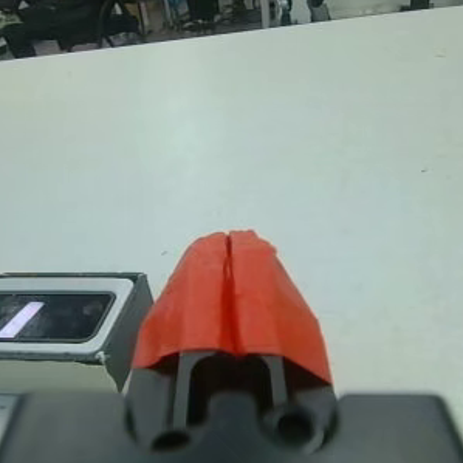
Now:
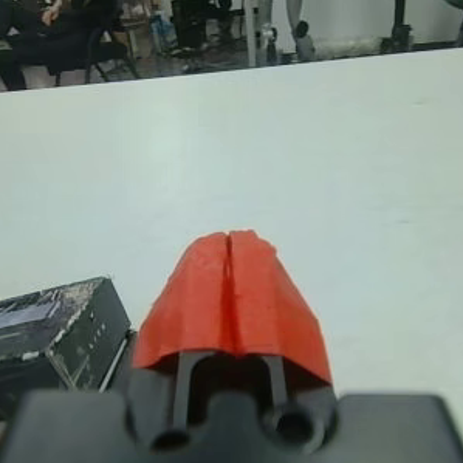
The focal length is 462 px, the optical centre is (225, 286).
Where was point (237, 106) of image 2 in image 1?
[249, 66]
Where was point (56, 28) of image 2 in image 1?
[66, 1]
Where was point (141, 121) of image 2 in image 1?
[151, 83]
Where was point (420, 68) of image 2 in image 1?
[440, 25]
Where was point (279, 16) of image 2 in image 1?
out of view
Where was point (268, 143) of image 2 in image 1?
[280, 100]
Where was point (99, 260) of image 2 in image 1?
[107, 215]
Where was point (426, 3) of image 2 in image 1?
out of view
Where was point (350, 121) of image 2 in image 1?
[366, 78]
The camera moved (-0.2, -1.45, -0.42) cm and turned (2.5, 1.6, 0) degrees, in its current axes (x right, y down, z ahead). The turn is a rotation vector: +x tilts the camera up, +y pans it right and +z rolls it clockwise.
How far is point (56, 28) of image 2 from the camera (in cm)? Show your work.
Match in image 1: (66, 1)
Lens distortion: small
With the camera's turn undone = (66, 1) rotated by (-2.5, -1.6, 0) degrees = (56, 25)
Parallax in y = 25 - 28 = -3 px, too small to triangulate
Estimated depth ≈ 258.2 cm
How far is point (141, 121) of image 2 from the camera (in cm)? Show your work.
Match in image 1: (151, 83)
Lens distortion: small
With the camera's turn undone = (151, 83) rotated by (-2.5, -1.6, 0) degrees = (139, 106)
Parallax in y = 106 - 121 = -15 px
Pixels from centre = 106 - 286 = -180 px
Depth = (focal length * move down - pixels from centre * move ahead) / parallax = (462 * (-1.45) - (-180) * (-0.42)) / (-15) = (-669.9 - 75.6) / (-15) = -745.5 / (-15) = 49.7 cm
